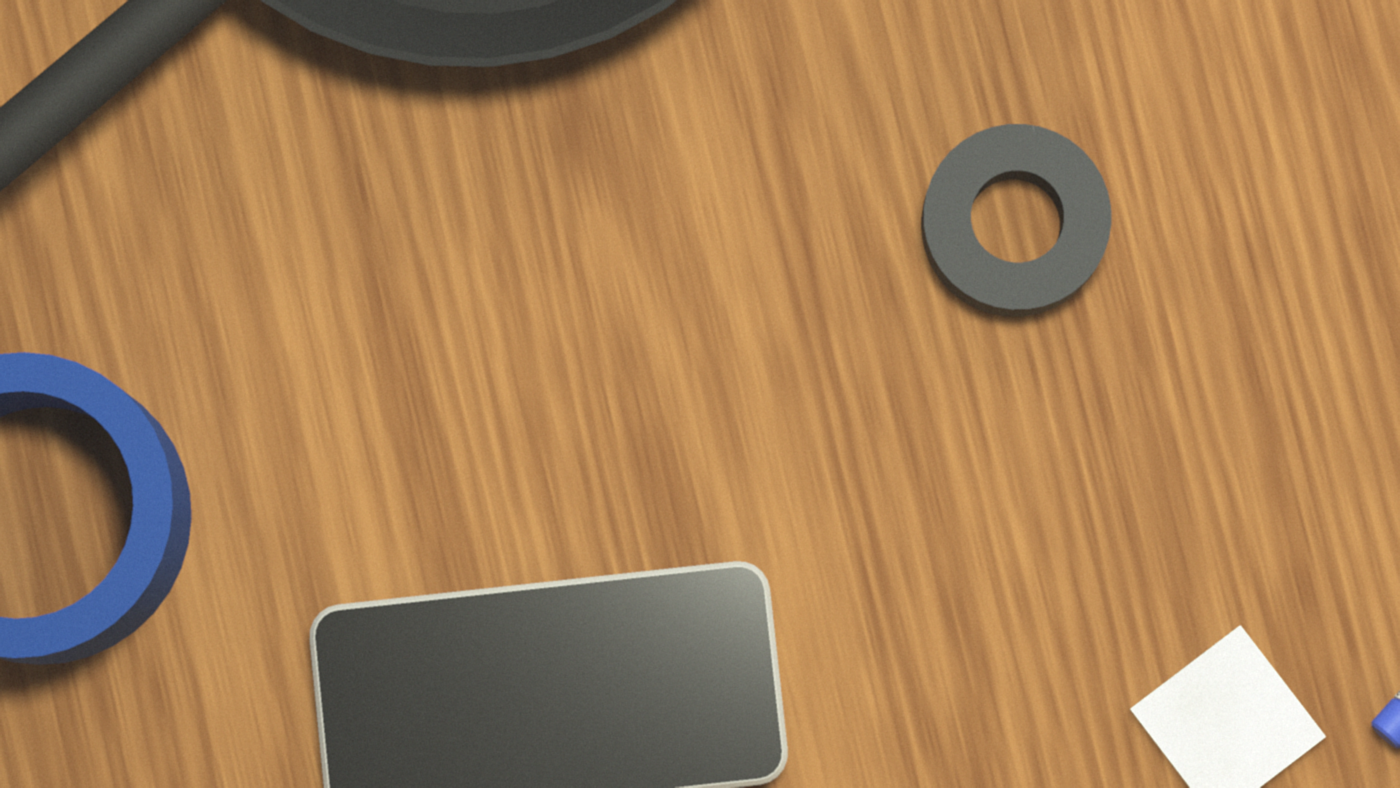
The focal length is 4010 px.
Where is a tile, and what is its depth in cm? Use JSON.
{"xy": [1227, 718], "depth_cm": 136.7}
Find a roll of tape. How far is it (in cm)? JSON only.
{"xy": [1039, 168], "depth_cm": 137.4}
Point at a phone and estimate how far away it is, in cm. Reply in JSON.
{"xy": [555, 685], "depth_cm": 136.6}
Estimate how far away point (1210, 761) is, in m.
1.365
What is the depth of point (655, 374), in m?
1.386
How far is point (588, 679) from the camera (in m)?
1.366
